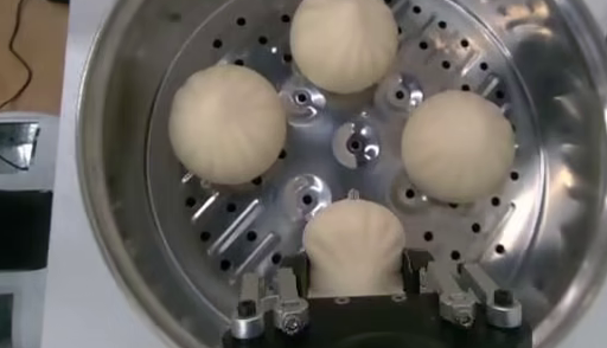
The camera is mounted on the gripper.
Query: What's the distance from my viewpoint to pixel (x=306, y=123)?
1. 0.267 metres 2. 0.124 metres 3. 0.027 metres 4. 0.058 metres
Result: 1.
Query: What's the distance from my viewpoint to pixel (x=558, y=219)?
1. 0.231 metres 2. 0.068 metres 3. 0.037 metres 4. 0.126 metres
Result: 1.
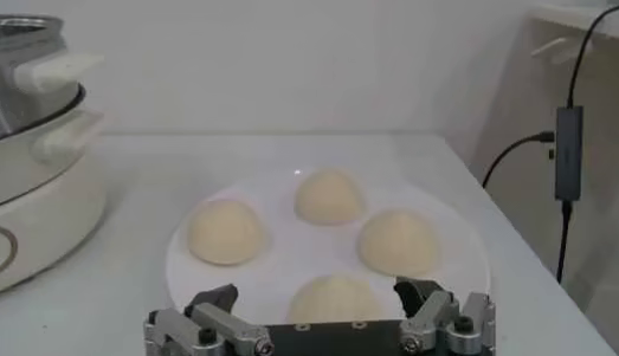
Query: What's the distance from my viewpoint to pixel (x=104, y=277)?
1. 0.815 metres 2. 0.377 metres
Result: 2.
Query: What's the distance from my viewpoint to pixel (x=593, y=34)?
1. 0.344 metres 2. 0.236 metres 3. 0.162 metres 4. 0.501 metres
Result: 4.
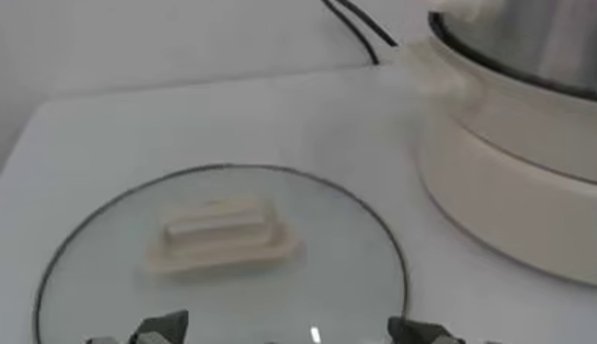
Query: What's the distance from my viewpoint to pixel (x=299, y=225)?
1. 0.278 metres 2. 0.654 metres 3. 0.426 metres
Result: 3.
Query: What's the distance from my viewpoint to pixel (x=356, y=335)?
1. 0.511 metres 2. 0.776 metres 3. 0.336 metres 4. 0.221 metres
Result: 3.
